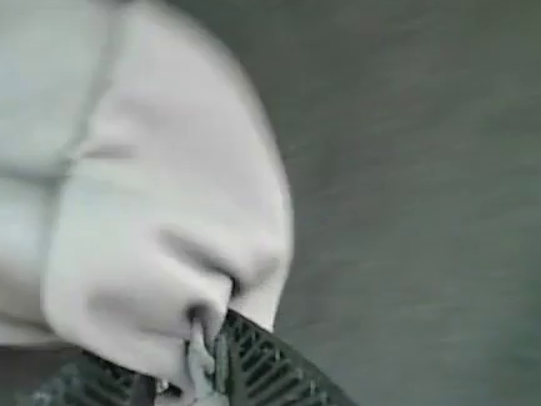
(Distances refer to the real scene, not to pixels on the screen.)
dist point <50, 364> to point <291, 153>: 3.8 inches
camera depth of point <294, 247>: 6.8 inches
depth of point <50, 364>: 6.4 inches
